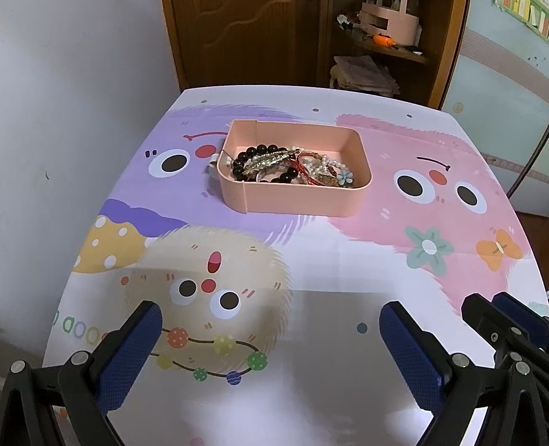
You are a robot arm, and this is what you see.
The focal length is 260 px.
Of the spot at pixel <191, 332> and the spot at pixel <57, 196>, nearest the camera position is the spot at pixel <191, 332>.
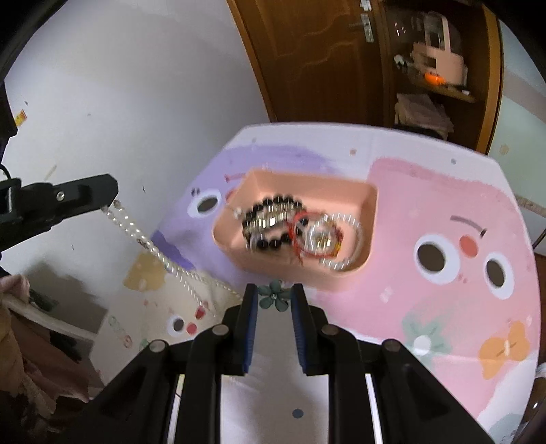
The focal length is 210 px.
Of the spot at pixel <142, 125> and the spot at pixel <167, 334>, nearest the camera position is the spot at pixel <167, 334>.
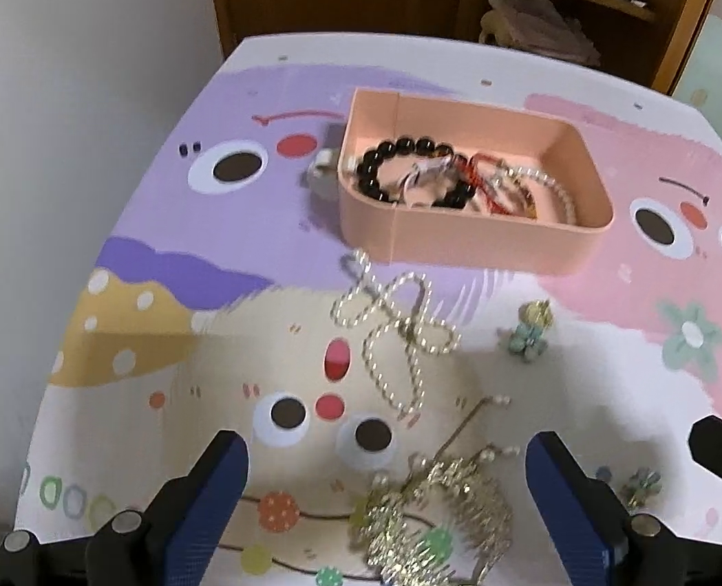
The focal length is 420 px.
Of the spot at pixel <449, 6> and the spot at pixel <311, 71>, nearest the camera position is the spot at pixel <311, 71>.
